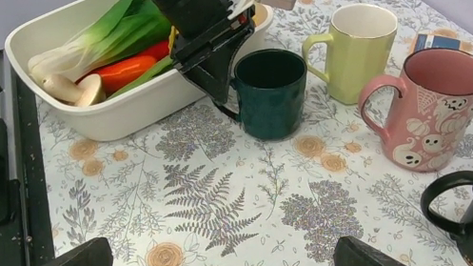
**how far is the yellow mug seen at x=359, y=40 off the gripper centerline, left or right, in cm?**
right: 16.1 centimetres

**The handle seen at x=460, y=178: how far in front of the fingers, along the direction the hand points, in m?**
0.163 metres

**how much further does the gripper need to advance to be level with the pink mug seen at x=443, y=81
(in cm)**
31.8 centimetres

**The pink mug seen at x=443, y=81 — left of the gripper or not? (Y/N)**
N

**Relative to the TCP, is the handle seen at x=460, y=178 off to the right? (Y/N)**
Y

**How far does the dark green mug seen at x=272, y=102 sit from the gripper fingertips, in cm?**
36.3 centimetres

